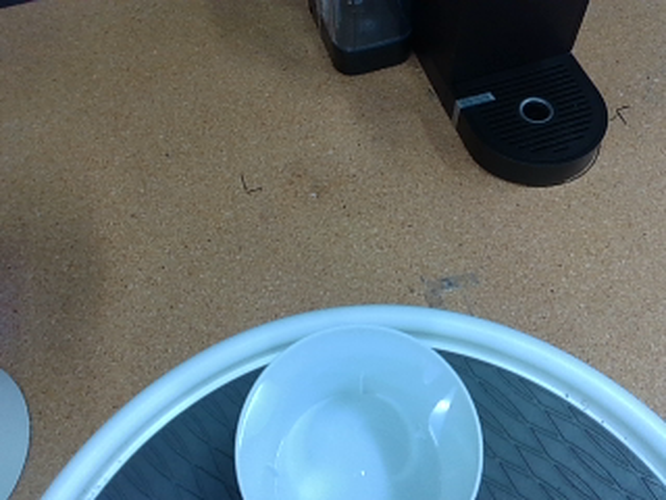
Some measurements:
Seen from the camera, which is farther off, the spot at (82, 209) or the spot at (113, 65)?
the spot at (113, 65)
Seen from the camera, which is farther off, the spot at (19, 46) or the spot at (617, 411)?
the spot at (19, 46)
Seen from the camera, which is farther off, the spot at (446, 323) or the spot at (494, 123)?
the spot at (494, 123)
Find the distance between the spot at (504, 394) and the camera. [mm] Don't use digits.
two hundred seventy-three millimetres
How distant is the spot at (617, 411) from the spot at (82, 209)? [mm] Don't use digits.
four hundred forty millimetres
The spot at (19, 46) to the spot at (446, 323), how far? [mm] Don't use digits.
five hundred fifty-seven millimetres
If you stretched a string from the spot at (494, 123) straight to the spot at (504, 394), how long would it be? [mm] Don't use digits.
three hundred seventeen millimetres
